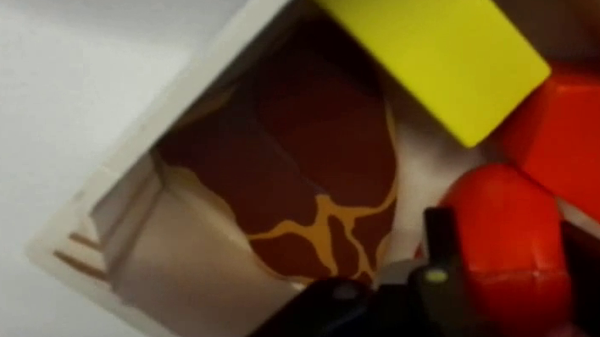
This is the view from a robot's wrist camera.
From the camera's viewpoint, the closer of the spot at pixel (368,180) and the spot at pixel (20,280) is the spot at pixel (368,180).
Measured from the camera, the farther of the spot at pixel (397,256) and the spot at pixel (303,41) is the spot at pixel (397,256).
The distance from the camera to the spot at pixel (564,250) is 5.6 inches.
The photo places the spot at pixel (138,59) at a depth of 7.3 inches.
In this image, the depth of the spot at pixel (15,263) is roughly 8.2 inches.
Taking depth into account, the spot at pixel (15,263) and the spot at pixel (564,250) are 6.5 inches apart.
